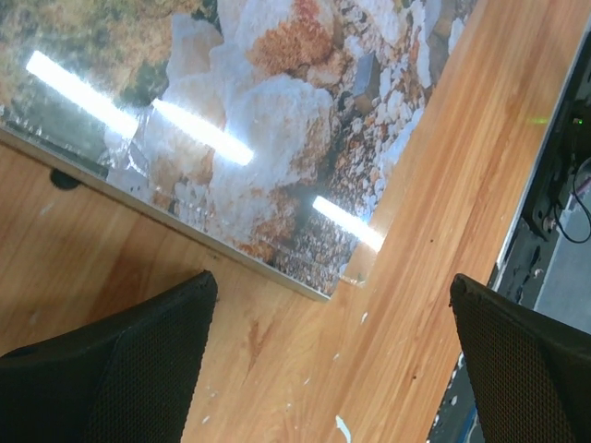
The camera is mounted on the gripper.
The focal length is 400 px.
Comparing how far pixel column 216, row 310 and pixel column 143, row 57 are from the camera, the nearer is pixel column 143, row 57.
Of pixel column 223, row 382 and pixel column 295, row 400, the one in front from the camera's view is pixel column 223, row 382.
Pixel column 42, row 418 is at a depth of 66 mm.
